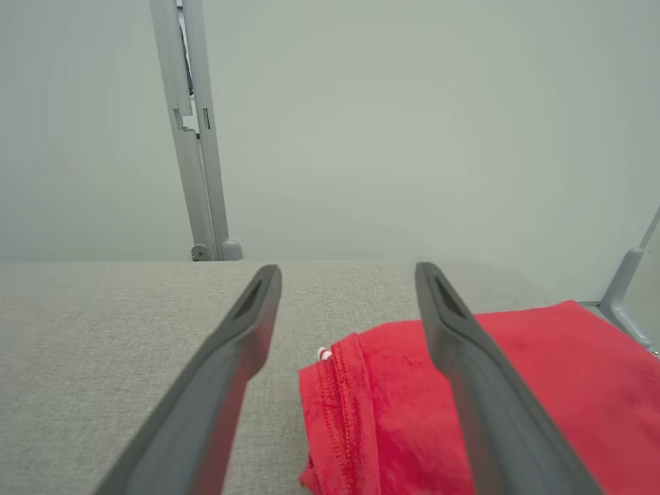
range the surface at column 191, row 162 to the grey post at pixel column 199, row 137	49 millimetres
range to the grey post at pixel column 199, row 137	623 millimetres
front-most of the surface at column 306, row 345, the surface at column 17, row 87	the surface at column 306, row 345
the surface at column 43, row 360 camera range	258 millimetres
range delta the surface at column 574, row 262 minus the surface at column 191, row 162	136 millimetres
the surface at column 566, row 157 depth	654 millimetres
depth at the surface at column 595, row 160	658 millimetres
